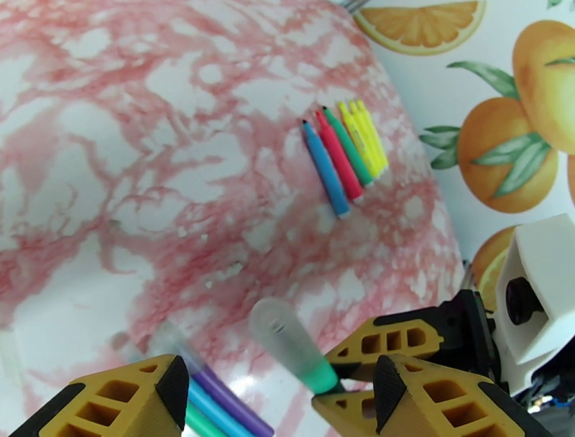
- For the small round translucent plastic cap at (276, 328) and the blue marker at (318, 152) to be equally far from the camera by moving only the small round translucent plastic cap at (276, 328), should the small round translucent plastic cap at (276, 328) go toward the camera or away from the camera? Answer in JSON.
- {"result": "away from the camera"}
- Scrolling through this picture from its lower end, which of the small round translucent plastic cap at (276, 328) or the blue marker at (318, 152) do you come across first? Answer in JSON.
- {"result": "the small round translucent plastic cap"}
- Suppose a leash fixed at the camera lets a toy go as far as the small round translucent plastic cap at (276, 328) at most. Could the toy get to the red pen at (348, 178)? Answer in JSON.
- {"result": "no"}
